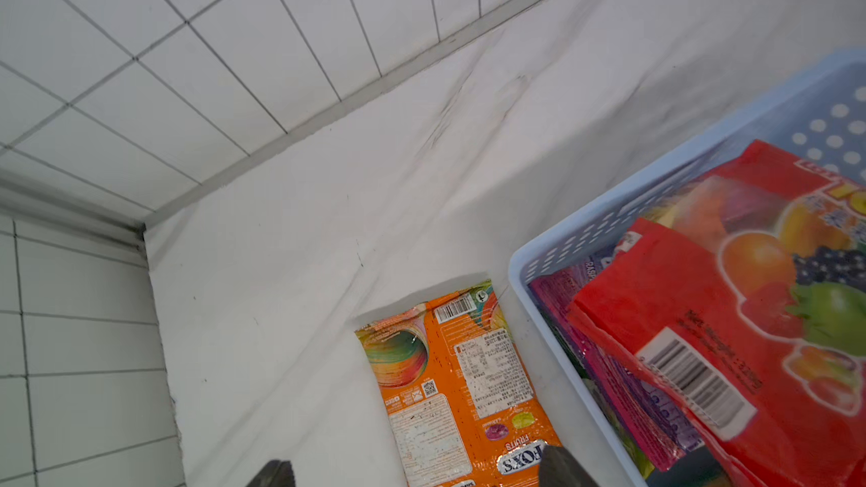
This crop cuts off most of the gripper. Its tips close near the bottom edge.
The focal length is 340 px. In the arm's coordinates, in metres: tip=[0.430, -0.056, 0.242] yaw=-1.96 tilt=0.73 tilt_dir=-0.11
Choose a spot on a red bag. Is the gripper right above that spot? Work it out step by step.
Red bag: pixel (725, 305)
Spot straight below the gripper: (453, 397)
Offset right in the picture ≈ 0.148 m
Offset up in the picture ≈ 0.054 m
Picture right, in the arm's axes = (cos(yaw), sin(yaw)) = (cos(-1.96), sin(-1.96)) = (-0.379, -0.925)
Picture up, in the arm's axes = (-sin(yaw), cos(yaw)) = (0.925, -0.379)
Move = offset right × picture right + offset up × picture up = 0.148 × (-0.379, -0.925) + 0.054 × (0.925, -0.379) = (-0.006, -0.157) m
Target = tip + move = (0.430, -0.056) + (-0.006, -0.157) = (0.424, -0.213) m
Length of the move = √((-0.006)² + (-0.157)²) = 0.157 m
Lined up (within 0.02 m)? 0.157 ≥ 0.02, so no
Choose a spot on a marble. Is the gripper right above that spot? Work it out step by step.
Marble: pixel (404, 201)
Spot straight below the gripper: (453, 397)
Offset right in the picture ≈ -0.043 m
Offset up in the picture ≈ 0.180 m
Picture right, in the arm's axes = (cos(yaw), sin(yaw)) = (cos(-1.96), sin(-1.96)) = (-0.379, -0.925)
Picture up, in the arm's axes = (-sin(yaw), cos(yaw)) = (0.925, -0.379)
Move = offset right × picture right + offset up × picture up = -0.043 × (-0.379, -0.925) + 0.180 × (0.925, -0.379) = (0.183, -0.028) m
Target = tip + move = (0.430, -0.056) + (0.183, -0.028) = (0.613, -0.084) m
Length of the move = √(0.183² + (-0.028)²) = 0.185 m
Lined up (within 0.02 m)? 0.185 ≥ 0.02, so no
